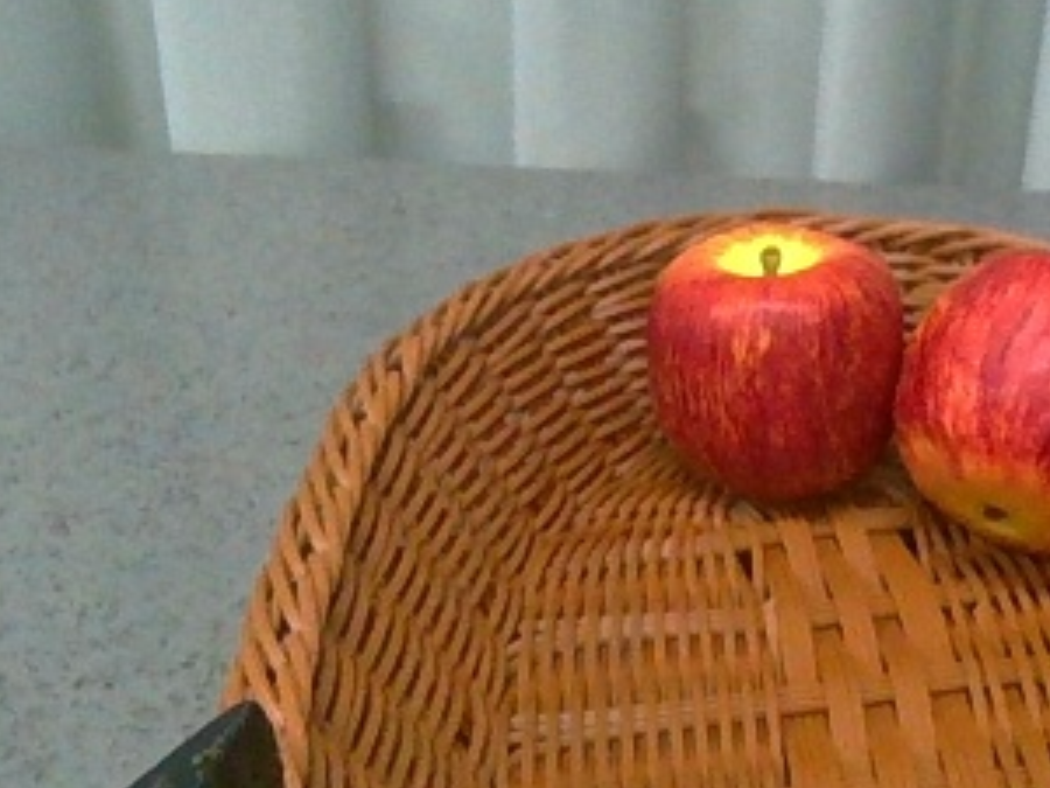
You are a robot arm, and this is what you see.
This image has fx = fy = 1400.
Q1. Find the true width of the red apple at (775, 320).
A1. About 63 millimeters

Q2. distance camera the red apple at (775, 320)
A2. About 338 millimeters

